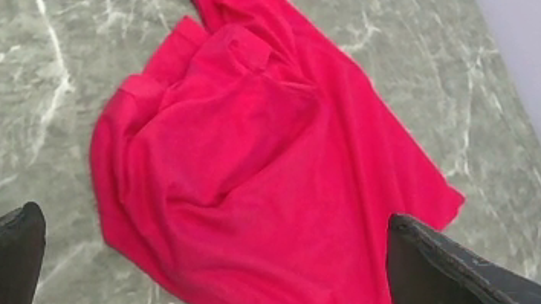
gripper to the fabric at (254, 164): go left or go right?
right

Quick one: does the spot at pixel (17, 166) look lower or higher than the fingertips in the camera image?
higher

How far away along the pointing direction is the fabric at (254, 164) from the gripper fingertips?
23.5cm

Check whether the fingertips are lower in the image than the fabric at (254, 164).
yes

